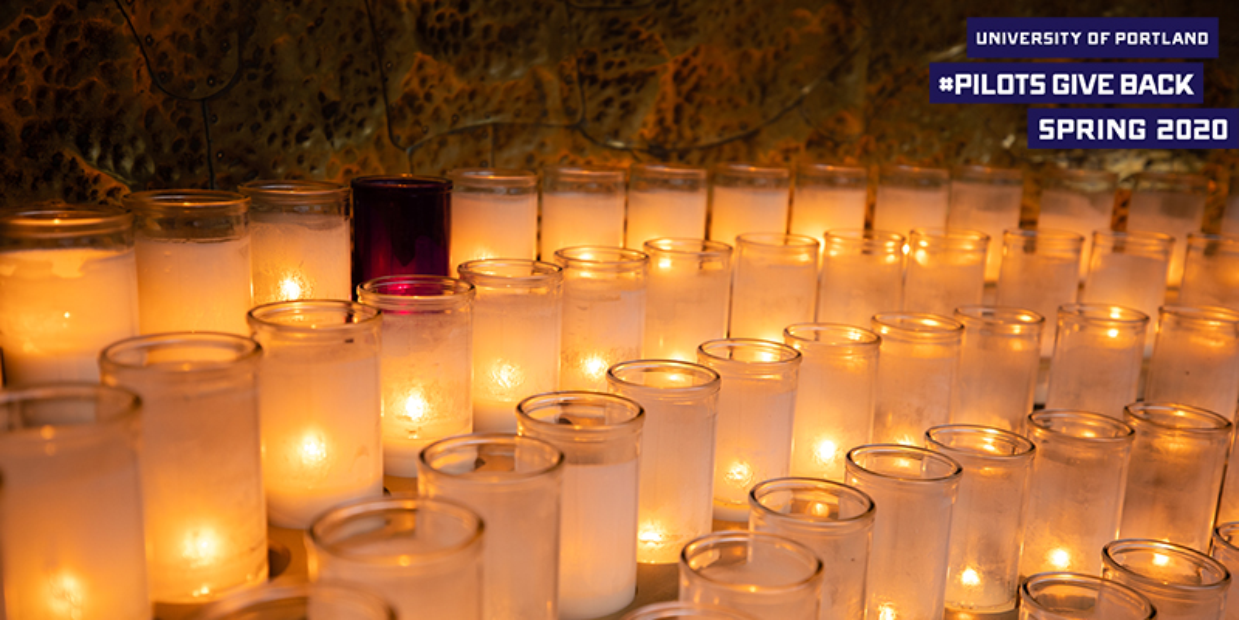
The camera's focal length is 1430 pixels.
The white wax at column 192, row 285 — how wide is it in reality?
5.6 cm
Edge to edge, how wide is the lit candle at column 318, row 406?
5.7 cm
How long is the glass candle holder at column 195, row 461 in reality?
11.5 cm
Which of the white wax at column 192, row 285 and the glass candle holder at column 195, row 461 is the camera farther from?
the white wax
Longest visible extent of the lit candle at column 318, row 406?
10.8 cm
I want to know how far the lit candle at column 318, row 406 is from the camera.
67.6 cm
